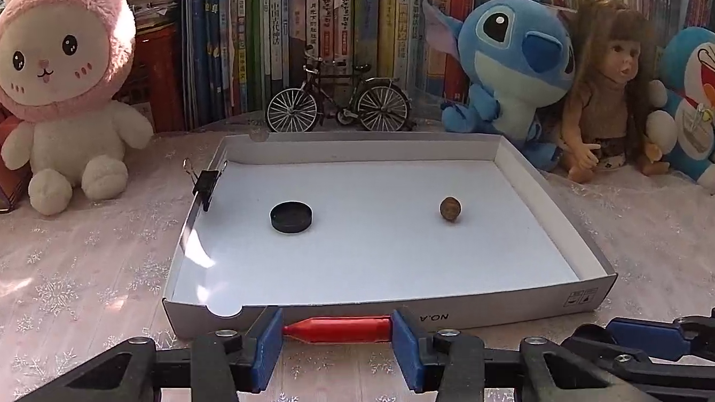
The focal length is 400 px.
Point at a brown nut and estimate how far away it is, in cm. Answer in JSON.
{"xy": [450, 207], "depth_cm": 32.4}
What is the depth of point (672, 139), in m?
0.395
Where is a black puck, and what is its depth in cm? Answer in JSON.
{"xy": [292, 218], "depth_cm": 31.8}
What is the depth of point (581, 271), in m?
0.271
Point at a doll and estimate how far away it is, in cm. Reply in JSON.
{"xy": [607, 96], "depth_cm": 40.2}
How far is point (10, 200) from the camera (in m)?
0.330
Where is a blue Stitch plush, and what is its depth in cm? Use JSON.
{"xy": [508, 64], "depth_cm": 36.8}
